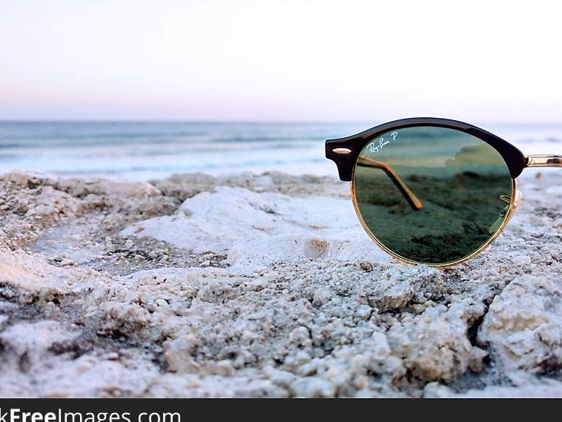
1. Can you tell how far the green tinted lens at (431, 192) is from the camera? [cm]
~21.7 centimeters
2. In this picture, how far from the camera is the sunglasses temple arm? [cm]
~21.2 centimeters
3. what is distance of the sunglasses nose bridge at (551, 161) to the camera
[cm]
~19.0 centimeters
